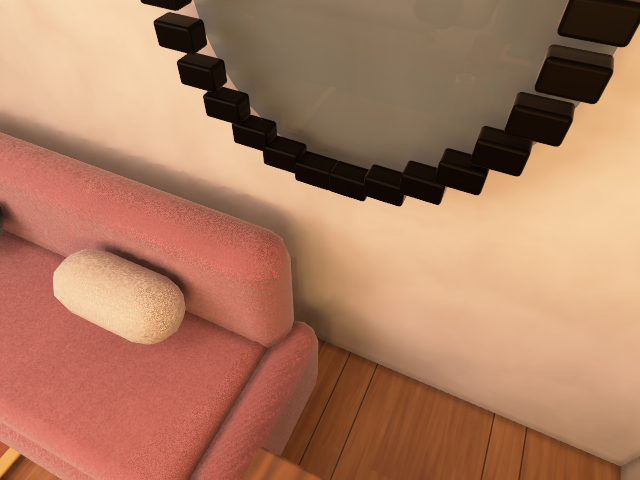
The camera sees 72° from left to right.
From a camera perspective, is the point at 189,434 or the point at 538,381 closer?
the point at 189,434

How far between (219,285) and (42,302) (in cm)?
83.1

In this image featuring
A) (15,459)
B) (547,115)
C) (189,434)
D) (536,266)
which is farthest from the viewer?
(15,459)

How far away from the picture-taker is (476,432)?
6.368 ft

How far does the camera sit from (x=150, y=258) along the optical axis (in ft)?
5.12

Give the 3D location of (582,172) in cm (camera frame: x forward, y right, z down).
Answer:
(106.6, 63.0, -16.2)

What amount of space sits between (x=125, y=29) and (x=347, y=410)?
1712 mm

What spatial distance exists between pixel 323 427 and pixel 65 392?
1028mm

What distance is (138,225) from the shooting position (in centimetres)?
148.3

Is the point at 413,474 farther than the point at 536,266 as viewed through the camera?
Yes

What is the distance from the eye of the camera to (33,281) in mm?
1835

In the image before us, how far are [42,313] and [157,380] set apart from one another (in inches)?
22.83

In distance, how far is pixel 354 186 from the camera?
3.946ft

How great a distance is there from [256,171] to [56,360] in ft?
3.26

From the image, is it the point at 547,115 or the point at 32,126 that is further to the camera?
the point at 32,126

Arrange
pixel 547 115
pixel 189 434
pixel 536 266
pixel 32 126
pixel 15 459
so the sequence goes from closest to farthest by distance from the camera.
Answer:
pixel 547 115, pixel 536 266, pixel 189 434, pixel 15 459, pixel 32 126

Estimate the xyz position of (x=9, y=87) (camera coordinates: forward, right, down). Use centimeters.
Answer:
(188.4, -131.7, -64.7)

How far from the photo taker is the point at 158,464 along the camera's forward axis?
137.8 centimetres

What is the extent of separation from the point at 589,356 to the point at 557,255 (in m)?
0.47

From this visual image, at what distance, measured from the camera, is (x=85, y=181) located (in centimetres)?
156.9

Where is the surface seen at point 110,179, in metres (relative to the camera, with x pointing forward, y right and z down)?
(1.580, -0.746, -0.215)

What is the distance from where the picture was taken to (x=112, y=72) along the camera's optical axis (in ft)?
5.06

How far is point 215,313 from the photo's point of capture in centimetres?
164.6
